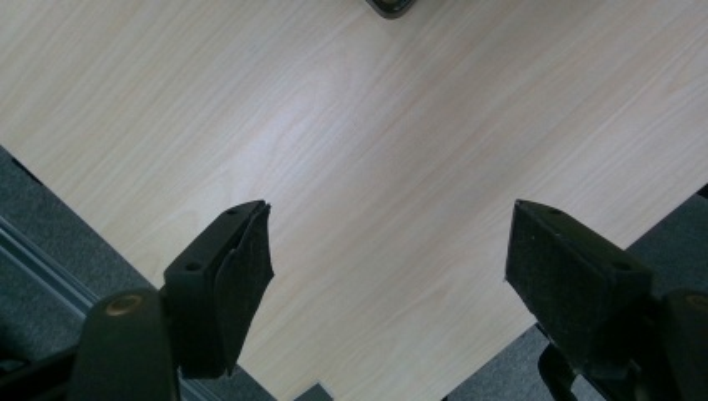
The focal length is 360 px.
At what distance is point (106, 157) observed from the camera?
276 millimetres

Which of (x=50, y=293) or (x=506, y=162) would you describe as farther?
(x=50, y=293)

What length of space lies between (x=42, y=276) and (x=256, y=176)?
1.09 metres

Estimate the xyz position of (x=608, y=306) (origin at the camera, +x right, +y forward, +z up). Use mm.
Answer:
(46, 65, -19)

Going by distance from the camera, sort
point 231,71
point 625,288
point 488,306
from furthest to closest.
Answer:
1. point 488,306
2. point 231,71
3. point 625,288

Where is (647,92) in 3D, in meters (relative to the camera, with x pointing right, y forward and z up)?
(0.209, 0.257, 0.077)

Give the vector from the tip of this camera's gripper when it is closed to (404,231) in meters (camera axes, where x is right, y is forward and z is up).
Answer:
(0.029, 0.166, -0.016)

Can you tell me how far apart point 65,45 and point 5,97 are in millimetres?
62

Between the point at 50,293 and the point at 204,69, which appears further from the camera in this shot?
the point at 50,293

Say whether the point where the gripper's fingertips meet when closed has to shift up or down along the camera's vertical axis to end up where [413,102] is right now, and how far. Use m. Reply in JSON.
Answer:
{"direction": "up", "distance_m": 0.079}

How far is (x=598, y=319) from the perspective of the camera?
0.07m

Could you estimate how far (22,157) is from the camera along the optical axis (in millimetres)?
277

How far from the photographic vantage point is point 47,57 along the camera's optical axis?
0.27 m

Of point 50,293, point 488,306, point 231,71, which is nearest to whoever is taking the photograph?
point 231,71

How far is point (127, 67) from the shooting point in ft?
0.87

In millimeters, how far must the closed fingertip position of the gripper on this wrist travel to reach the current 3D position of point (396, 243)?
171

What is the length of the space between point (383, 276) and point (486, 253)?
82 mm

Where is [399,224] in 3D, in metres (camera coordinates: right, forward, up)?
(0.035, 0.279, -0.018)

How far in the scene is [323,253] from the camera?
285mm

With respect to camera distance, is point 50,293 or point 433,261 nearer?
point 433,261

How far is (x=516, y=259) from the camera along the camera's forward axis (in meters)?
0.10

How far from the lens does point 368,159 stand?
272mm

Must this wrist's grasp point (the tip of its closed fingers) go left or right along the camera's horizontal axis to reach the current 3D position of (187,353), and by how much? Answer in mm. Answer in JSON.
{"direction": "left", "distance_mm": 42}

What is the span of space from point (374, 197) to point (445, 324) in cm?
11.8

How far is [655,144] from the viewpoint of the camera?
26.2 cm

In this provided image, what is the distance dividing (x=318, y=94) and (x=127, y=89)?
0.465ft

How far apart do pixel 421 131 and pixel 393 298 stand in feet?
0.43
